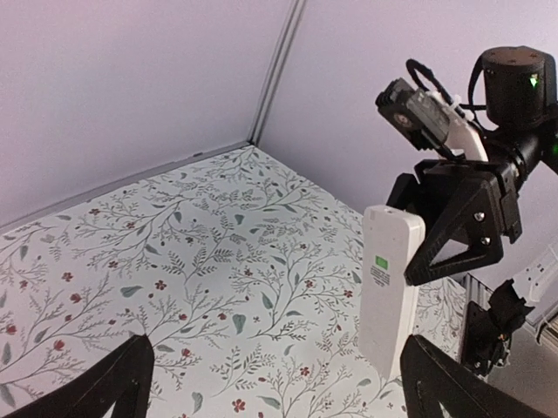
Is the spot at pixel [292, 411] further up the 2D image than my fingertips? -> No.
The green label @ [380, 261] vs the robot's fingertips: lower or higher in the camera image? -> The green label @ [380, 261] is higher in the camera image.
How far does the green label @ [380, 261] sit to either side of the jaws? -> Approximately 7 cm right.
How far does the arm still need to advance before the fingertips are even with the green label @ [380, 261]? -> 10 cm more.
